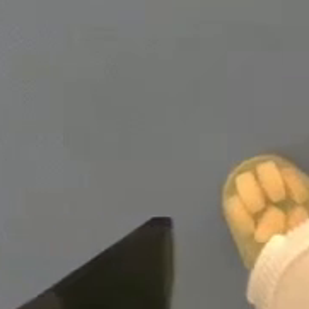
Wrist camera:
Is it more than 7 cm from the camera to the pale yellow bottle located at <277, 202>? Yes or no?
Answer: yes
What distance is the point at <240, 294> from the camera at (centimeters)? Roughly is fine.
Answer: 15
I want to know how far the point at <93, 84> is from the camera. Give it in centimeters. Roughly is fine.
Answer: 13
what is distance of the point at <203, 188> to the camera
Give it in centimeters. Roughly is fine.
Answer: 14
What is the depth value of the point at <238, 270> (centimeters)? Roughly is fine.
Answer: 15
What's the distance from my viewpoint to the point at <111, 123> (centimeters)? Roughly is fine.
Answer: 14
